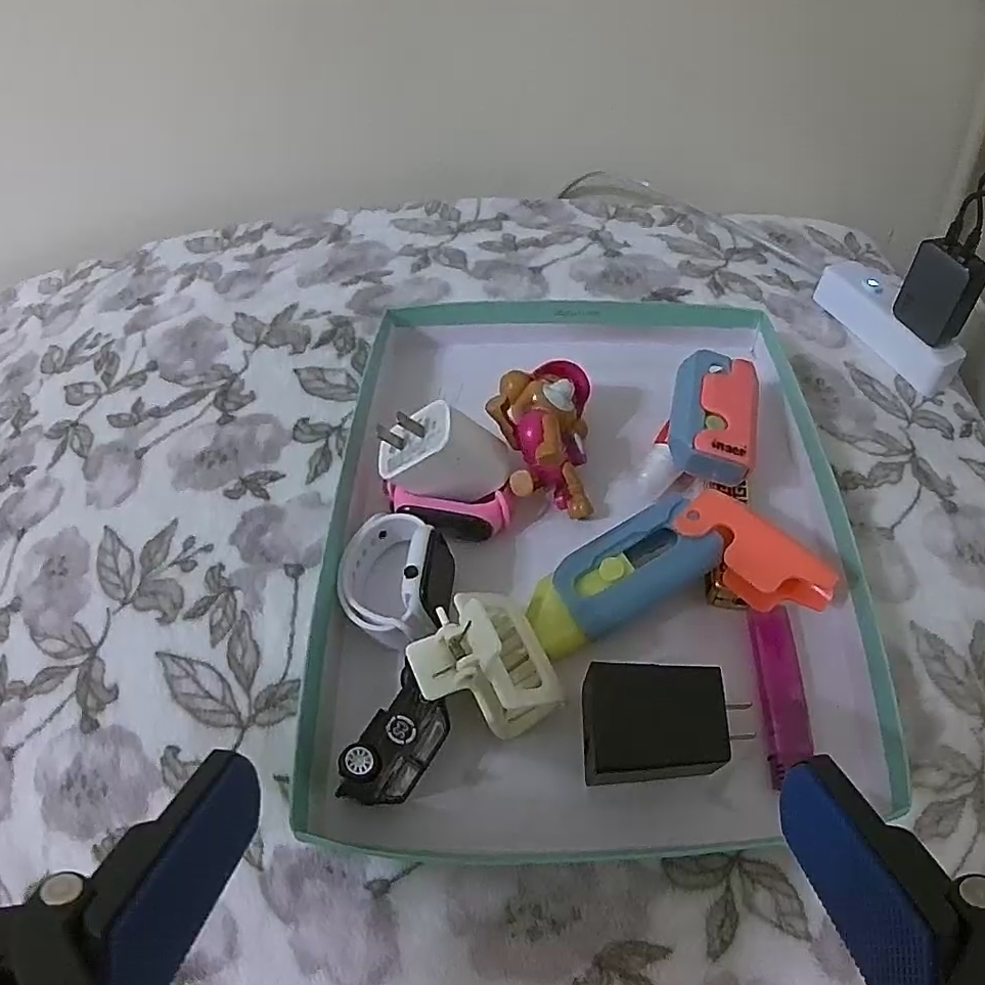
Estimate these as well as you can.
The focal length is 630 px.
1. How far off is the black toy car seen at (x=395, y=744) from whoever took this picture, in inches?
8.4 in.
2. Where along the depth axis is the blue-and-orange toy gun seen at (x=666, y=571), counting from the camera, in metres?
0.247 m.
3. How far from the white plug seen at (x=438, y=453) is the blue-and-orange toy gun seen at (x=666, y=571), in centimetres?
10.4 cm.
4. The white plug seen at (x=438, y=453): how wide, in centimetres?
5.5 cm.
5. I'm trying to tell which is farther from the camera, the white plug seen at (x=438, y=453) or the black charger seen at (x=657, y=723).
The white plug.
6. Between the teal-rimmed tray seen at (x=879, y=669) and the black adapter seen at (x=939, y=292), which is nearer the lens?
The teal-rimmed tray.
